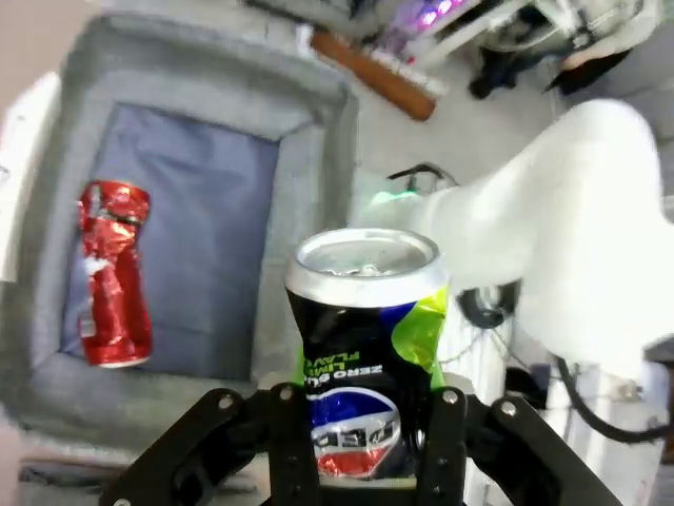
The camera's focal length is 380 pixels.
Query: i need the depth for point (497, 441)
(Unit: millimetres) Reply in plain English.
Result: Point (497, 441) lies at roughly 91 mm from the camera.
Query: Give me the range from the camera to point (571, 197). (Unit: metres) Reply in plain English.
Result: Relative to the camera, point (571, 197) sits at a depth of 0.20 m.
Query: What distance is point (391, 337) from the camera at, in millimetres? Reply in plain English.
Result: Point (391, 337) has a depth from the camera of 101 mm.
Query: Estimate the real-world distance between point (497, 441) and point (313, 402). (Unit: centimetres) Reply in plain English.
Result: Measured point to point, point (497, 441) and point (313, 402) are 5 cm apart.
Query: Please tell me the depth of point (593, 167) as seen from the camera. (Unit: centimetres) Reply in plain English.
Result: Point (593, 167) is at a depth of 19 cm.
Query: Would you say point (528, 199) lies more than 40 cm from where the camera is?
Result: no
